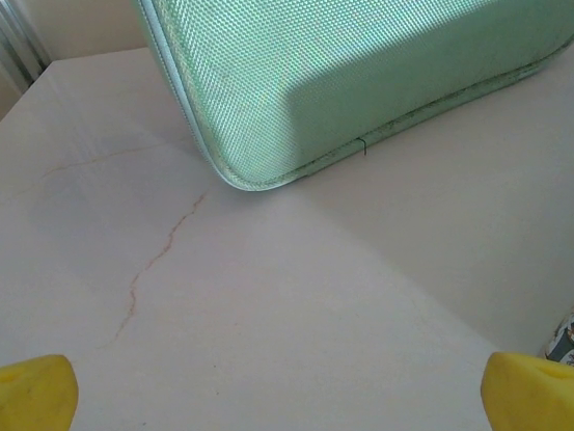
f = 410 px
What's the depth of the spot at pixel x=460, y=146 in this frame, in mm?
237 mm
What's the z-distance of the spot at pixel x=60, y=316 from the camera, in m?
0.20 m
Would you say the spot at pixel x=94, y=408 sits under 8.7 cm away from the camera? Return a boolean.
False
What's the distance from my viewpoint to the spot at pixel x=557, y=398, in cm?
7 cm
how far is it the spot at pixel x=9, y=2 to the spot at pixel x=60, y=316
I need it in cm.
36 cm
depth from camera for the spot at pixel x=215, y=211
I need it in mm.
230 mm
